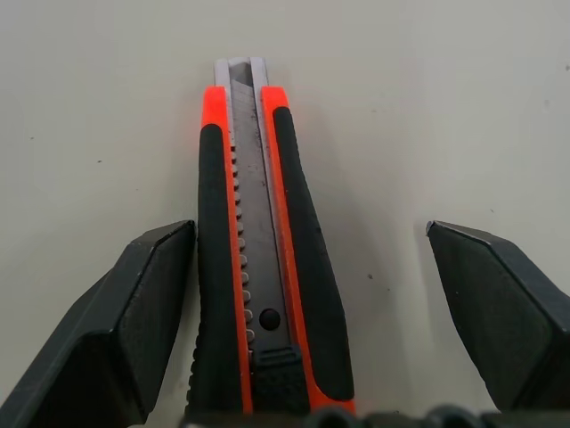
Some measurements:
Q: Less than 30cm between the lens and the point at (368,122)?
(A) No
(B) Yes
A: B
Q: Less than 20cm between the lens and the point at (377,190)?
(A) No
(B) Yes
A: B
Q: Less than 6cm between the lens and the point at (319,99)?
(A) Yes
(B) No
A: B
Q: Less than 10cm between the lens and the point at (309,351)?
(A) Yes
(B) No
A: A
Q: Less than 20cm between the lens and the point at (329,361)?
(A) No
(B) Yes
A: B
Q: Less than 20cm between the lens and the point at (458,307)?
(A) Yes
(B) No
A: A
